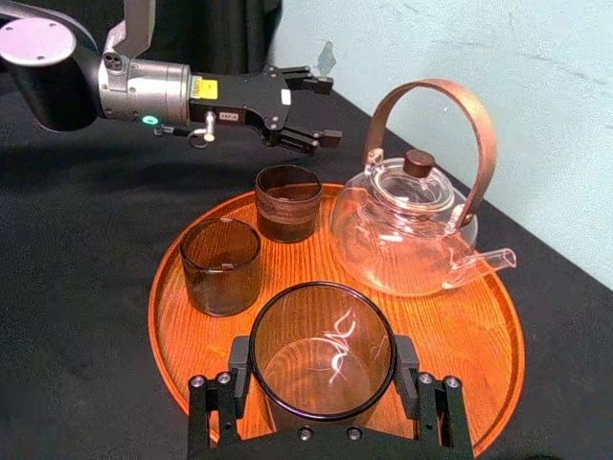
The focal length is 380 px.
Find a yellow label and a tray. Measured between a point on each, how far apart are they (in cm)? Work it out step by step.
Yellow label: at (203, 88), depth ≈ 36.2 cm
Tray: at (465, 331), depth ≈ 33.9 cm
Difference in the image plane ≈ 33.3 cm
Depth difference = 36.2 − 33.9 = 2.3 cm
Total distance = √(difference in the image plane² + depth difference²) = √(33.3² + 2.3²) = 33.4 cm
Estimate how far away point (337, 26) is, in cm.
74.4
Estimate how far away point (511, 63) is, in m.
0.453
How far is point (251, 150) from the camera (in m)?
0.562
